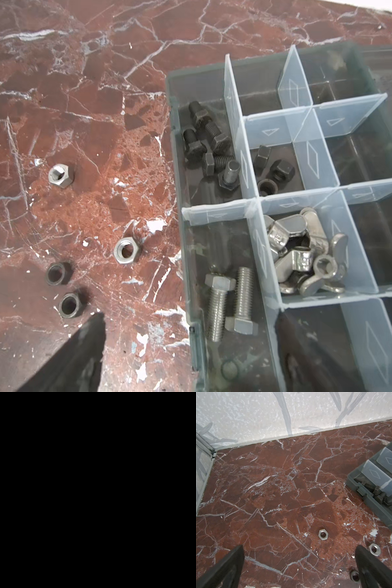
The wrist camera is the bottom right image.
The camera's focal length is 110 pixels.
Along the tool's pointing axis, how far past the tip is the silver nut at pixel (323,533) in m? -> 0.152 metres
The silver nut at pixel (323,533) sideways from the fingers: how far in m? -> right 0.064 metres
